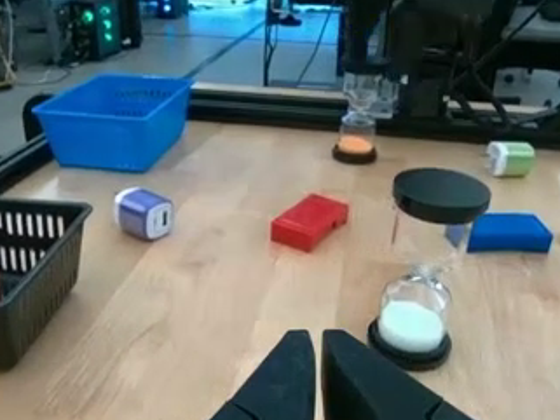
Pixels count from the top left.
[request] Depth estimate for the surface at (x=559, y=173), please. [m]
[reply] The surface at (x=559, y=173) sits about 0.564 m away.
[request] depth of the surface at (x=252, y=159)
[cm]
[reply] 57.1 cm.
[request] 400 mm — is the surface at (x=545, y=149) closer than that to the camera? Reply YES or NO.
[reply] NO
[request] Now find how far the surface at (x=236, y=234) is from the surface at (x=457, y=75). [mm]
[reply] My estimate is 363 mm.
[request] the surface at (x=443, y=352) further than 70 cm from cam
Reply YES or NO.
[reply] NO
